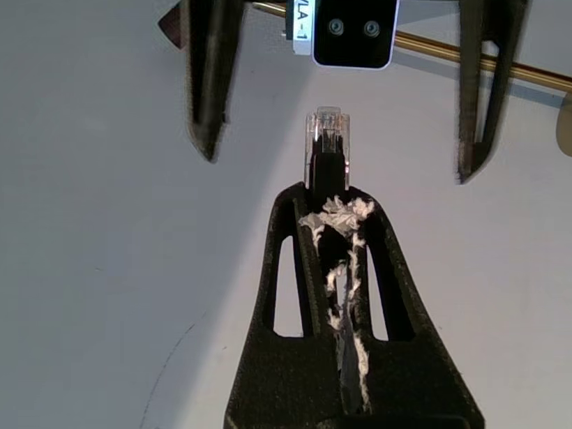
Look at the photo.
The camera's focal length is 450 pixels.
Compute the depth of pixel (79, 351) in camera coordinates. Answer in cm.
33.3 centimetres
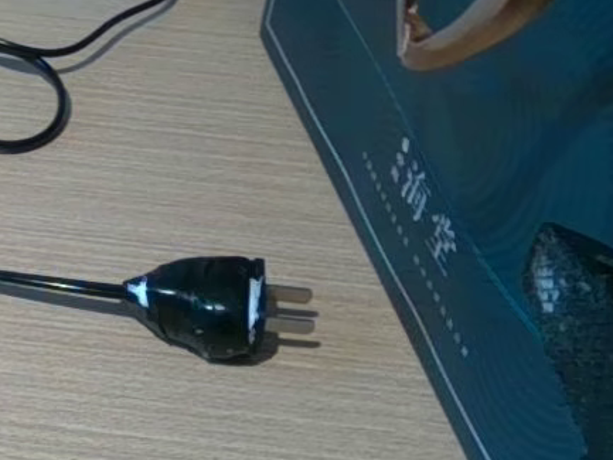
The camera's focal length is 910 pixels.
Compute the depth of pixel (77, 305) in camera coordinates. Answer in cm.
30.1 centimetres
